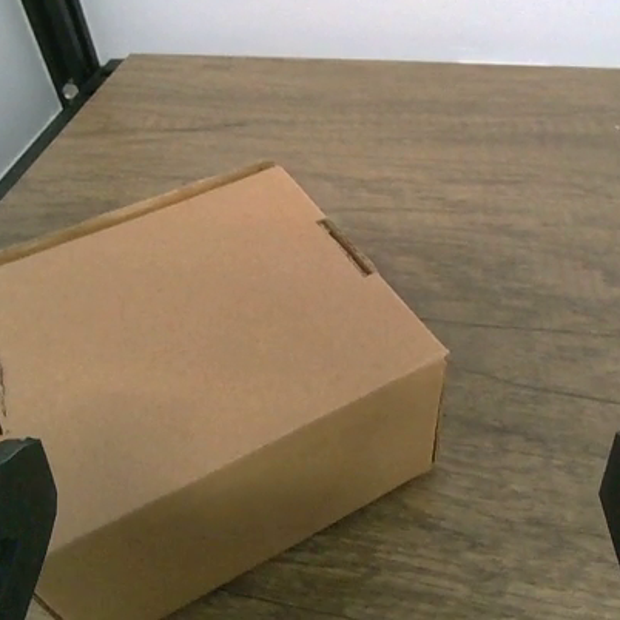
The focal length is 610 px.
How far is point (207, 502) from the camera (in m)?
0.14
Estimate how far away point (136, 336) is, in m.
0.17
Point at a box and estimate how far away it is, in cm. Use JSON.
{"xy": [216, 369], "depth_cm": 15.9}
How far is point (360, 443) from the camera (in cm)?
16.4
